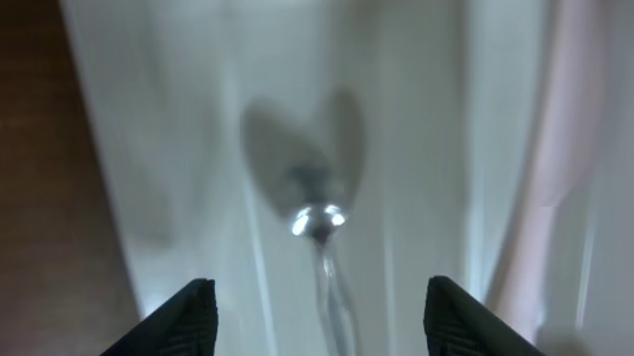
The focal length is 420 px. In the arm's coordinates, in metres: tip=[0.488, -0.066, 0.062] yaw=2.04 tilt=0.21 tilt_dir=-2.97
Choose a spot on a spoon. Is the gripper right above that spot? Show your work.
Spoon: pixel (320, 215)
Where the gripper would land: (311, 195)
Error right in the picture ≈ 0.004 m
Error up in the picture ≈ -0.009 m
Picture right, in the arm's axes = (cos(yaw), sin(yaw)) = (cos(2.04), sin(2.04)) = (-0.452, 0.892)
Picture up, in the arm's axes = (-sin(yaw), cos(yaw)) = (-0.892, -0.452)
Move = error right · picture right + error up · picture up = 0.004 · (-0.452, 0.892) + (-0.009) · (-0.892, -0.452) = (0.006, 0.008) m
Target = tip + move = (0.488, -0.066) + (0.006, 0.008) = (0.494, -0.058) m
Distance to move = √(0.006² + 0.008²) = 0.010 m
Lined up (within 0.02 m)? 0.010 < 0.02, so yes
